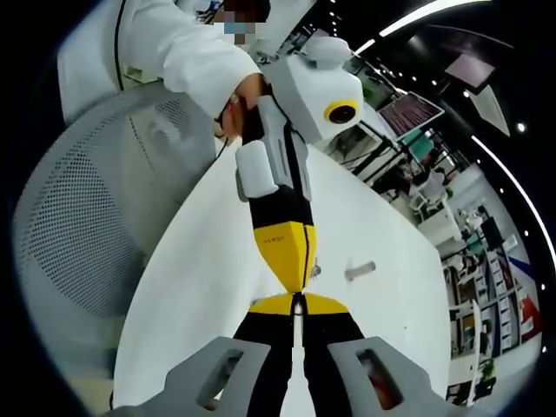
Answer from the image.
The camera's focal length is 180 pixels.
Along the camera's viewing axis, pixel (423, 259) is 63.1cm out.
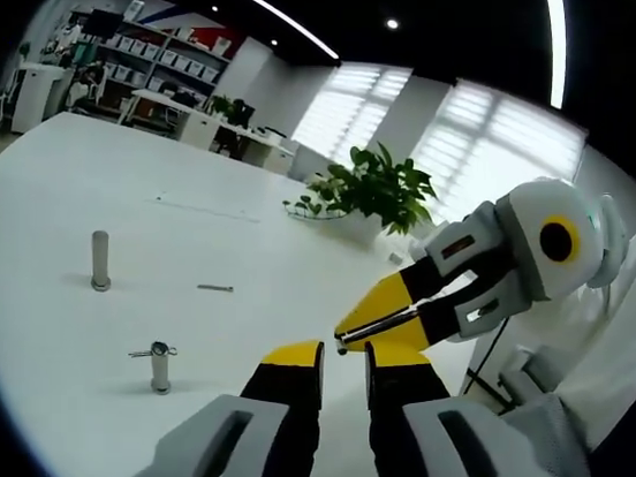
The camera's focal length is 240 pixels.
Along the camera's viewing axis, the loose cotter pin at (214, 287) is 31.1cm out.
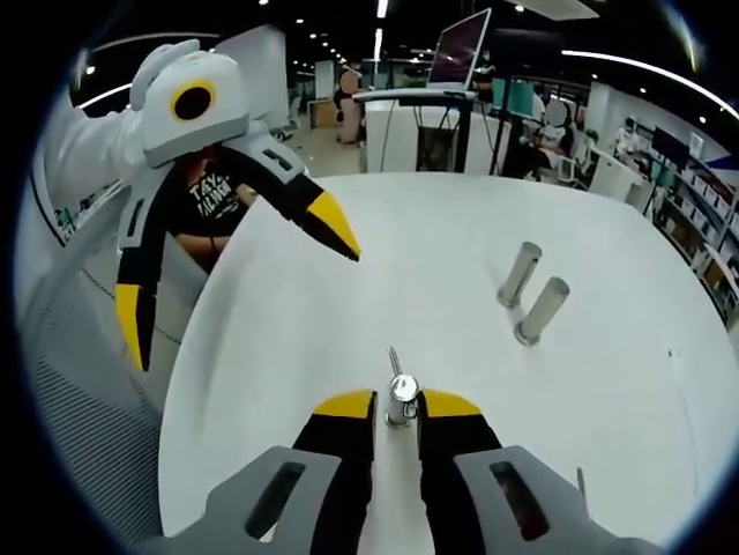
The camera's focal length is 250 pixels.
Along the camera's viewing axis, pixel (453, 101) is 43.3cm out.
